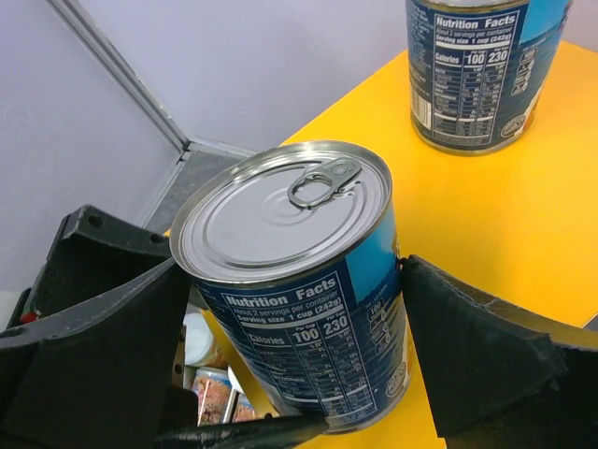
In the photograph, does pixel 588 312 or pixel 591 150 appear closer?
pixel 588 312

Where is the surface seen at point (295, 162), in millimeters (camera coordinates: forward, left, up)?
(149, 1, 26)

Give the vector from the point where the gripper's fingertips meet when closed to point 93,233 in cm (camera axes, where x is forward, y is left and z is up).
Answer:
(3.0, 10.0, 1.3)

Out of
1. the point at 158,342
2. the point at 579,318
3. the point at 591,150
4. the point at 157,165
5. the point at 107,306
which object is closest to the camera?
the point at 107,306

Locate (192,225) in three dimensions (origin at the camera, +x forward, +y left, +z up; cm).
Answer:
(14.0, 4.0, 0.0)

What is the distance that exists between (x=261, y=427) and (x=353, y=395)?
40 millimetres

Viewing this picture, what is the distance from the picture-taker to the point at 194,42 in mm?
578

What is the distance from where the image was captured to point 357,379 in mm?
143

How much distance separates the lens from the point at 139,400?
4.05 inches

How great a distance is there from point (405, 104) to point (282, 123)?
1.265 ft

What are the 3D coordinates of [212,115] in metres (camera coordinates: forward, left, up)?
(0.751, 0.178, 0.227)

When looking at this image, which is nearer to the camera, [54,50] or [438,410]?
[438,410]

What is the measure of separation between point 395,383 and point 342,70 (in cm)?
42.8

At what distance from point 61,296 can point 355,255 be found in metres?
0.141

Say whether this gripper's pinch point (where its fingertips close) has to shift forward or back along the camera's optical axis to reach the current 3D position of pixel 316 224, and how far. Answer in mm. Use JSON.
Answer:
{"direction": "back", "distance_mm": 30}

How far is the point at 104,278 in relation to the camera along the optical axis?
188 millimetres

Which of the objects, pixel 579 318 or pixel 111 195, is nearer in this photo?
pixel 579 318

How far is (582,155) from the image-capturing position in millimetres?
232

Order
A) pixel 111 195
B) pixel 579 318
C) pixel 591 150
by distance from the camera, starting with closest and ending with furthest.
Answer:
pixel 579 318 < pixel 591 150 < pixel 111 195

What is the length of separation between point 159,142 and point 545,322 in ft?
2.985

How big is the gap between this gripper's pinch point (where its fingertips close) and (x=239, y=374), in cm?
11.6

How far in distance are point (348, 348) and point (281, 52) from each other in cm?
47.7

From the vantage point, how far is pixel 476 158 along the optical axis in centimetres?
25.4

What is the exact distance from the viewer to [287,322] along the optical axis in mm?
119

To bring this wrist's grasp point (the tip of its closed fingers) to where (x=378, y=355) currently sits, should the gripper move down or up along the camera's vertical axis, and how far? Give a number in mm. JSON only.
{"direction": "down", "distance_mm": 35}

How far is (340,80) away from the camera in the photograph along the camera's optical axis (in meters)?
0.504

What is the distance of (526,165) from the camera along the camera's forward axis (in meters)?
0.240
